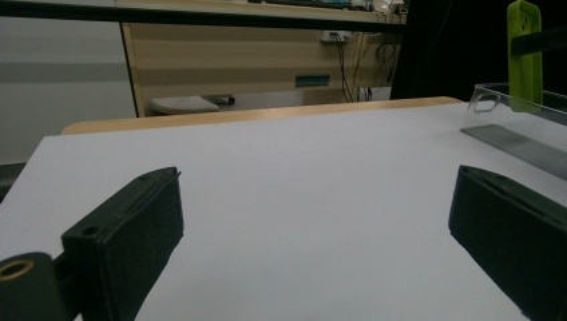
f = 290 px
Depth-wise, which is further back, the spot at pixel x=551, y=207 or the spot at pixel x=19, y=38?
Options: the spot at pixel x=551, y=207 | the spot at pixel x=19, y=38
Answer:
the spot at pixel x=19, y=38
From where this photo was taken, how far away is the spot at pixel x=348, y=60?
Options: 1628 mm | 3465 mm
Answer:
1628 mm
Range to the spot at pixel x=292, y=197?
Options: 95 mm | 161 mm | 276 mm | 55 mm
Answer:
276 mm
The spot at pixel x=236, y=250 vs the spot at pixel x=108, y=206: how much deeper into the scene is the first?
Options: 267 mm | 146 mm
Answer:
146 mm
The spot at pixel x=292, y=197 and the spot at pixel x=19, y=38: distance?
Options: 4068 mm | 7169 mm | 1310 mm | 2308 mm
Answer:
1310 mm
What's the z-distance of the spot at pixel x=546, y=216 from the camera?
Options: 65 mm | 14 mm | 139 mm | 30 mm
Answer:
65 mm
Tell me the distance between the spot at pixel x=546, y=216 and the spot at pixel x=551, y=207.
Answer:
4 mm
